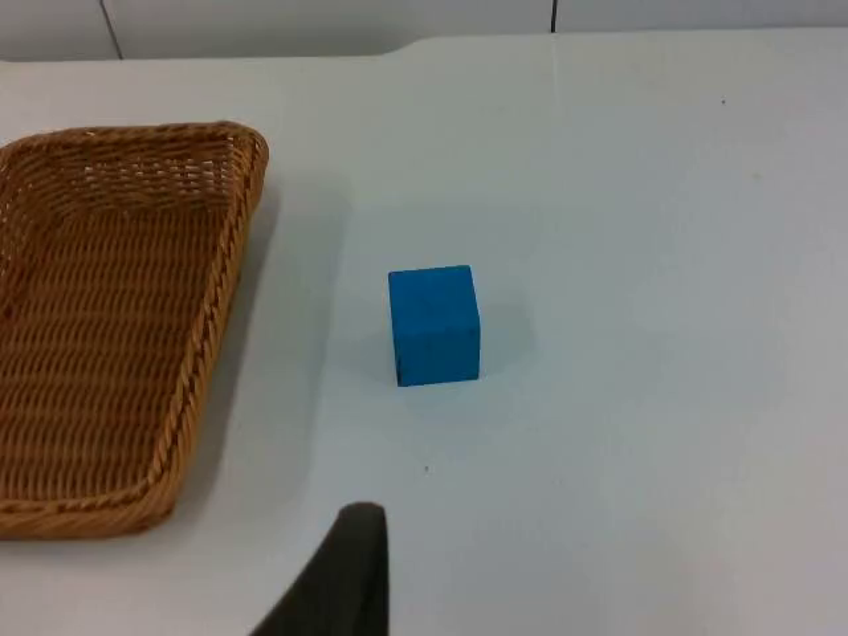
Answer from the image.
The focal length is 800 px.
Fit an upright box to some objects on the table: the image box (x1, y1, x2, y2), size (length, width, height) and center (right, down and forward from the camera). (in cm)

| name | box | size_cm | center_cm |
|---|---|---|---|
| blue cube | [388, 265, 481, 387] | [4.8, 4.8, 5.2] | [0.6, 0.8, 47.7] |

